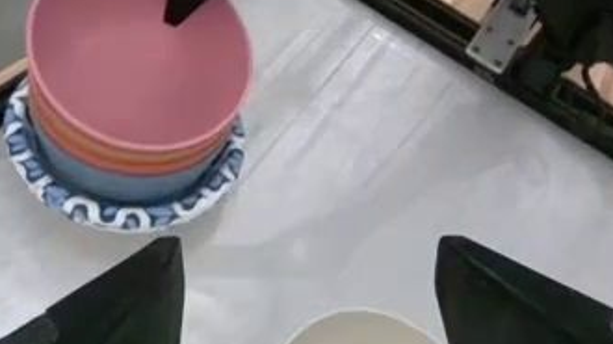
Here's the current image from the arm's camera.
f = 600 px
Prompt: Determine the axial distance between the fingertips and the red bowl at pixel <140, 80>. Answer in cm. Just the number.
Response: 35.7

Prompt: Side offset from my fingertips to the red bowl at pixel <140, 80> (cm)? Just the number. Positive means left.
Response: 9.9

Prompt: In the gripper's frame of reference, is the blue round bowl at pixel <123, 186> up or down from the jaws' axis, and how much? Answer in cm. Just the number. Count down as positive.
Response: 10.7

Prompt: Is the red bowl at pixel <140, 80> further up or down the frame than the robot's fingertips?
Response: up

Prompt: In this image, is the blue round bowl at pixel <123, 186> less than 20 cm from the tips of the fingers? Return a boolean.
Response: false

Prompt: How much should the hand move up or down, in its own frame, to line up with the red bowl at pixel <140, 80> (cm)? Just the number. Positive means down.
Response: 4.3

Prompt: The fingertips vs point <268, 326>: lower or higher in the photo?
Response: higher

